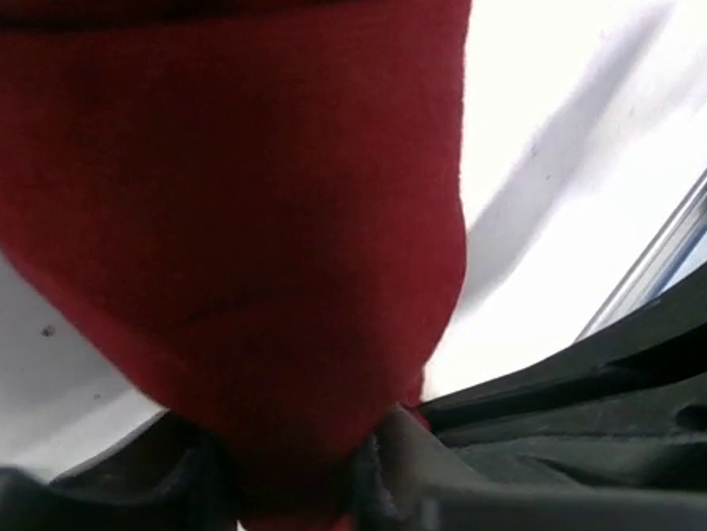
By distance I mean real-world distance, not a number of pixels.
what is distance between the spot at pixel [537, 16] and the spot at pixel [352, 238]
Somewhere around 12.6 cm.
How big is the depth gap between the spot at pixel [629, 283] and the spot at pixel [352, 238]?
Looks like 30.2 cm.
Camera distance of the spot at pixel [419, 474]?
The spot at pixel [419, 474] sits about 7.7 cm away.
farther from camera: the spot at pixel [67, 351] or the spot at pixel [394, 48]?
The spot at pixel [67, 351] is further away.
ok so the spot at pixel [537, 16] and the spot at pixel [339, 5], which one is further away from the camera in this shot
Farther: the spot at pixel [537, 16]
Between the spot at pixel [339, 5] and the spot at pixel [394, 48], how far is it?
I'd say 1.1 cm.
